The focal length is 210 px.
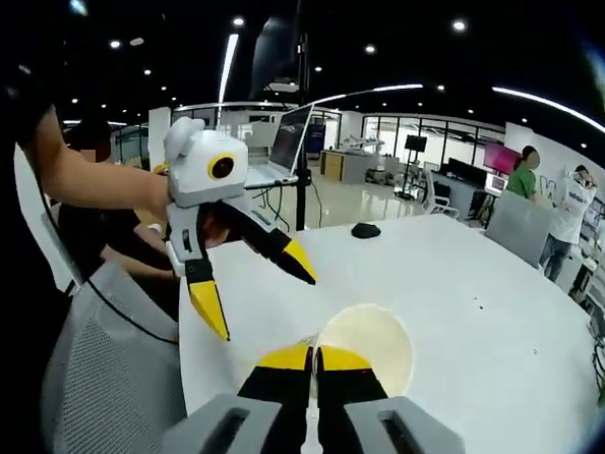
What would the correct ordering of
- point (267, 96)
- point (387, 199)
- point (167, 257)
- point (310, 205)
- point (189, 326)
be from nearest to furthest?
1. point (189, 326)
2. point (167, 257)
3. point (310, 205)
4. point (387, 199)
5. point (267, 96)

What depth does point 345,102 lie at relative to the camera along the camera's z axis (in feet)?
17.00

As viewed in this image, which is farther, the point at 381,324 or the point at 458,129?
the point at 458,129

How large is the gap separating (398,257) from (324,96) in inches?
228.03

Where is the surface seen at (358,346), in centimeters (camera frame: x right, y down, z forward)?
(3.7, 8.1, 12.6)

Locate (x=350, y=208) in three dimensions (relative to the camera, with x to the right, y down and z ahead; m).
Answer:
(0.774, -0.310, 3.441)

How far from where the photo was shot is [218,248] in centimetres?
54.9

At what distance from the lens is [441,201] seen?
224.0 centimetres

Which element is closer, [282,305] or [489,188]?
[282,305]

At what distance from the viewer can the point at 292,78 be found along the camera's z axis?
4.23m

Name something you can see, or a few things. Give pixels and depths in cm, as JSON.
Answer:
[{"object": "top cup", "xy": [367, 347], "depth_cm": 12.5}, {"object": "laptop", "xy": [286, 154], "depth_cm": 71.5}]

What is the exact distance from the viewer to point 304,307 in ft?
1.22

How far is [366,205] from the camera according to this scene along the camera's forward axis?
3671mm

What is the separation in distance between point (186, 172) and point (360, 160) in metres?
5.19

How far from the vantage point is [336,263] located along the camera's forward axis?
0.52 m

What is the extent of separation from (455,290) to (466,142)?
5312 mm

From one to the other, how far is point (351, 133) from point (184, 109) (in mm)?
4775

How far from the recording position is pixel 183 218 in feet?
0.59
